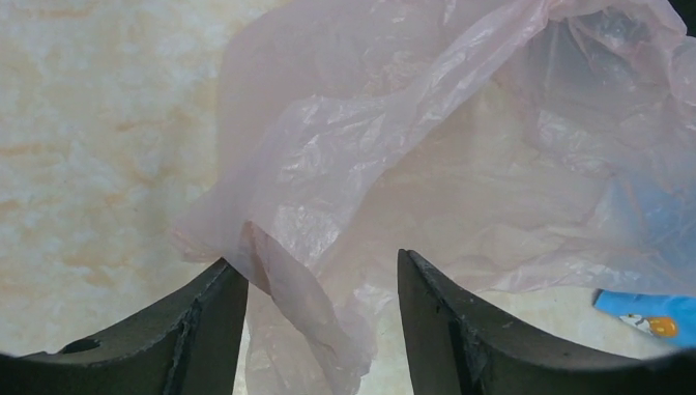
Say the depth of pixel (141,227). Roughly is fine. Don't use digits. forty-one centimetres
What's the distance from my viewpoint to pixel (218,18)? Roughly is fine. Don't use digits. forty-seven centimetres
how far away is pixel (84,56) from pixel (148,214)
Roughly is fine. Don't use digits. seventeen centimetres
How far does the camera sit from pixel (6,280)? Roughly is fine. Don't use digits. thirty-seven centimetres
How much distance separates the camera from pixel (148,214)? Roughly is fine. Don't use digits. forty-one centimetres
How much farther into the scene does pixel (216,162) lie than pixel (650,378)? Roughly is fine. Don't use digits. forty centimetres
Report the depth value at pixel (84,56). Roughly is fine. Don't use digits. forty-two centimetres
